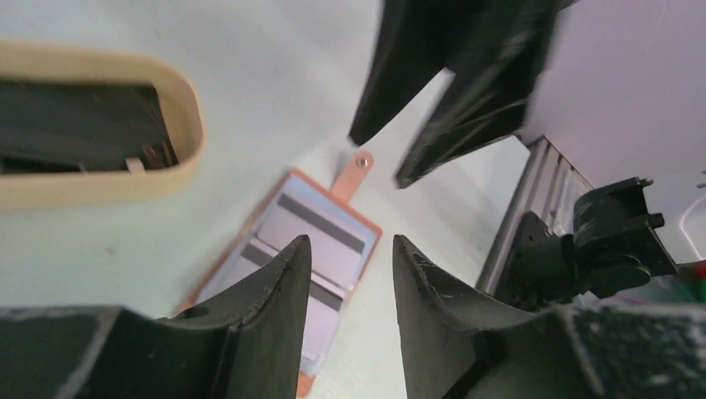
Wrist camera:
- the spot at pixel column 368, row 148 z distance from camera (cm): 39.4
- the spot at pixel column 511, row 109 z distance from camera (cm): 19.5
- the spot at pixel column 601, row 222 z distance from camera (cm): 32.6
- the spot at pixel column 602, row 155 z distance from camera (cm): 60.0
- the spot at pixel column 400, row 70 z distance from camera (cm): 20.6
